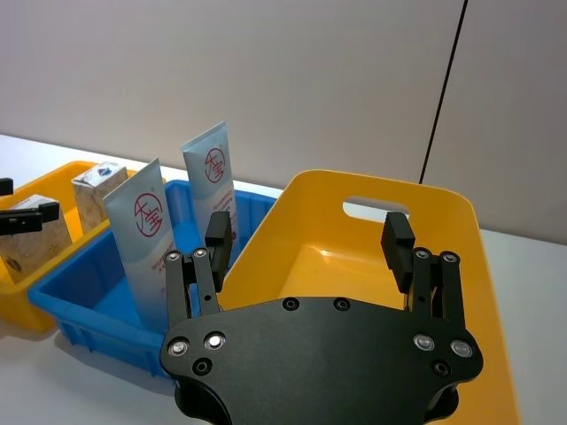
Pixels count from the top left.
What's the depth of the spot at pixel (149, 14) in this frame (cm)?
approximately 54.6 centimeters

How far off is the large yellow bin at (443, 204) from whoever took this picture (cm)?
approximately 38.2 centimeters

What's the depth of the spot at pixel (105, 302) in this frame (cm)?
approximately 41.8 centimeters

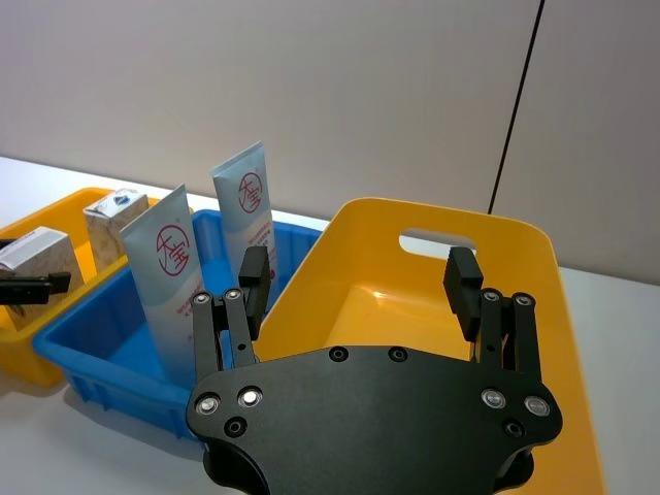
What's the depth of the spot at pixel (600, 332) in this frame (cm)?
approximately 44.8 centimeters

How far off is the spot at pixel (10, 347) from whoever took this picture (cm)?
approximately 34.7 centimeters

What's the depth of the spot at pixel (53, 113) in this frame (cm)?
approximately 71.0 centimeters

